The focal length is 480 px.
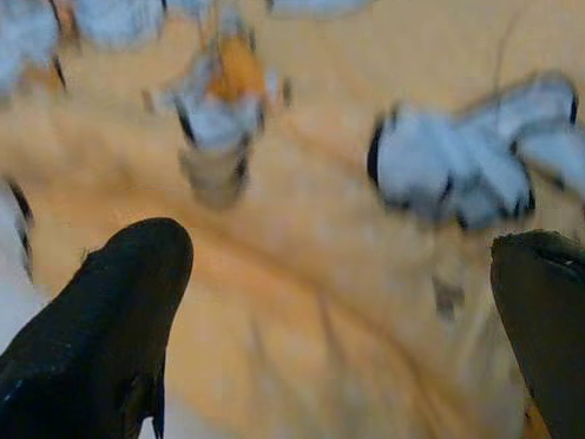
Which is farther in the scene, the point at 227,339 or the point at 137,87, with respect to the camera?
the point at 137,87

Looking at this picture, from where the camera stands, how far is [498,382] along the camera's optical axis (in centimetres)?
29.7

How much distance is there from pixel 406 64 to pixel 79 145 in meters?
0.254

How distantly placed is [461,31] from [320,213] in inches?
10.03

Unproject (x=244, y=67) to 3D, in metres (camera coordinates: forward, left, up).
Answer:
(0.373, 0.037, 0.118)

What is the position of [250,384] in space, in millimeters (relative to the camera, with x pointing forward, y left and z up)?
(263, 23, -90)

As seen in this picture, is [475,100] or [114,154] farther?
[475,100]

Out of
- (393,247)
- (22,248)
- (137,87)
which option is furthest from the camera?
(137,87)

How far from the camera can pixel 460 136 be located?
0.992 feet

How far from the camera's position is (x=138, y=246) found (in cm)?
8.4

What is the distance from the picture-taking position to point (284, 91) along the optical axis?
0.353m

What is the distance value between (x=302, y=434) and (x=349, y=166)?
0.147m

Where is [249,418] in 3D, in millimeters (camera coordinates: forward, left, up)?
(258, 23, -106)

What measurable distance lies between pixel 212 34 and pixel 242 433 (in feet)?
1.008

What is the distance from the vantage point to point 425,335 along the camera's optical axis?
10.49 inches

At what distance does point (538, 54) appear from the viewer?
1.294 feet

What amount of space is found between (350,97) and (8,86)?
32.2cm

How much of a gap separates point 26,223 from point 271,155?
17.4 centimetres

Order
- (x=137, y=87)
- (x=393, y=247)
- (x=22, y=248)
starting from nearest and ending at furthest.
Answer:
(x=393, y=247)
(x=22, y=248)
(x=137, y=87)

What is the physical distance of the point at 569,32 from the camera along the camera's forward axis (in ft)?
1.339

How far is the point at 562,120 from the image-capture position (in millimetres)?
370

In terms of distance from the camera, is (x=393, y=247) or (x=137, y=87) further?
(x=137, y=87)

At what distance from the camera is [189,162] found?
0.275m
